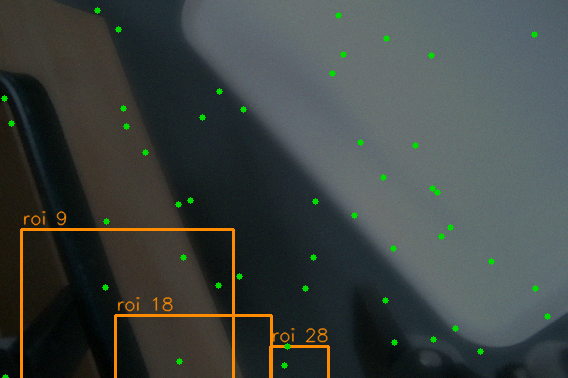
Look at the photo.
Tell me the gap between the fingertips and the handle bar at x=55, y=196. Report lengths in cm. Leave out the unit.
6.3
